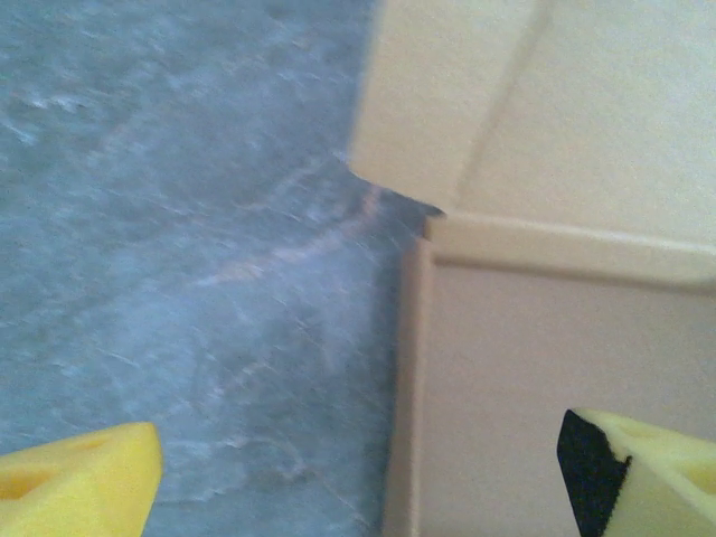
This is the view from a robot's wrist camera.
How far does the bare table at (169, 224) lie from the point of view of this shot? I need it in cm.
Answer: It's 22.2 centimetres away.
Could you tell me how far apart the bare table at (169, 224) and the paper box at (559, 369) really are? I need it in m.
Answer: About 0.219 metres.
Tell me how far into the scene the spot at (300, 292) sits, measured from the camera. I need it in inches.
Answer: It's roughly 8.9 inches from the lens.
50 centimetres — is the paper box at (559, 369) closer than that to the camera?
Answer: yes
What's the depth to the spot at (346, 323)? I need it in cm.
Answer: 22.6 centimetres, roughly.
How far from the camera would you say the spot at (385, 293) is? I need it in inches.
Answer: That's 9.1 inches.
